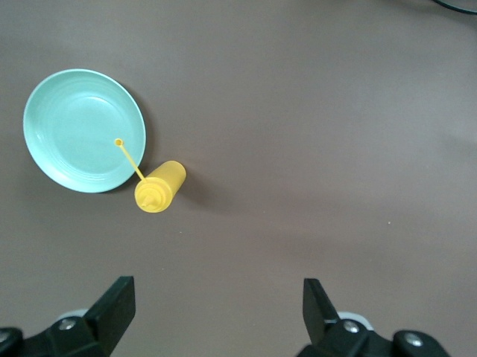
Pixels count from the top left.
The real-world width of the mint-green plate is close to 19.9 cm.
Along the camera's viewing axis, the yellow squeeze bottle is 35.8 cm out.
